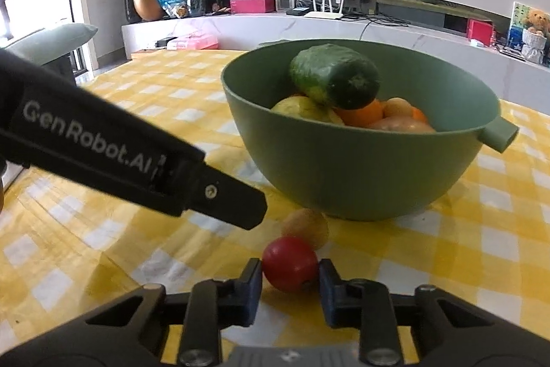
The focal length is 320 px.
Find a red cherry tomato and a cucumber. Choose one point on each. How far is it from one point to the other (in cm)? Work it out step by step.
Red cherry tomato: at (290, 261), depth ≈ 14.2 cm
Cucumber: at (337, 76), depth ≈ 13.8 cm
Offset in the image plane ≈ 8.7 cm
Depth offset = 14.2 - 13.8 = 0.4 cm
Total distance = sqrt(offset in the image plane^2 + depth offset^2) = sqrt(8.7^2 + 0.4^2) = 8.7 cm
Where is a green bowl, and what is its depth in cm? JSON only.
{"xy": [358, 174], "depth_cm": 15.2}
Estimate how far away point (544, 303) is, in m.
0.139
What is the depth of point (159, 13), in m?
1.897
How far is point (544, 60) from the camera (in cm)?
116.6
